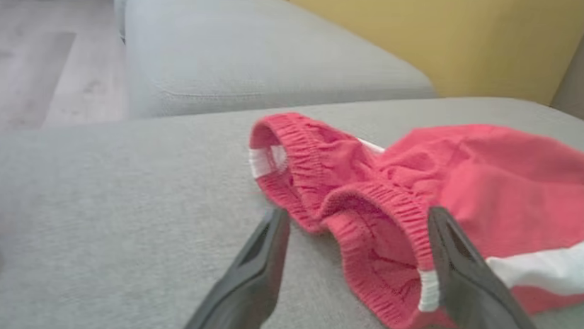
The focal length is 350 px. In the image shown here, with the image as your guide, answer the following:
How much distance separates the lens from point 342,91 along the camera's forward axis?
1.985 feet

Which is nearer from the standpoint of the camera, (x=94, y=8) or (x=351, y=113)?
(x=351, y=113)

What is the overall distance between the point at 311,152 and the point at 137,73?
0.54 metres

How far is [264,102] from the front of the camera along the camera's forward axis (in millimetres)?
555

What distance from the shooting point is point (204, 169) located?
0.878 ft

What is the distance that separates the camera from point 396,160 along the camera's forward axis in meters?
0.21

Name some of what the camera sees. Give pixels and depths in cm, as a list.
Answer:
- shorts (503, 196): 17.3 cm

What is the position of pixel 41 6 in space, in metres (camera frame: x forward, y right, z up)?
(2.462, -1.547, 0.983)

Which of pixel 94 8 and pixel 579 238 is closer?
pixel 579 238

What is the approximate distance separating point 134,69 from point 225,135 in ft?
1.45

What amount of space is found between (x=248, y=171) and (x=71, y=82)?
4.611 feet

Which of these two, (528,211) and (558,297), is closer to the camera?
(558,297)

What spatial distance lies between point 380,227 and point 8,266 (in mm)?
180

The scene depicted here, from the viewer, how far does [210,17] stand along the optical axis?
2.651ft

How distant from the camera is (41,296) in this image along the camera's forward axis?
0.17 metres

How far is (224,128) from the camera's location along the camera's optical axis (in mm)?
333

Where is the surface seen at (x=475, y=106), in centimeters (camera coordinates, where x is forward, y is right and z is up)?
(48.2, 27.0, 8.9)

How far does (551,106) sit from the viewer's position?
782mm
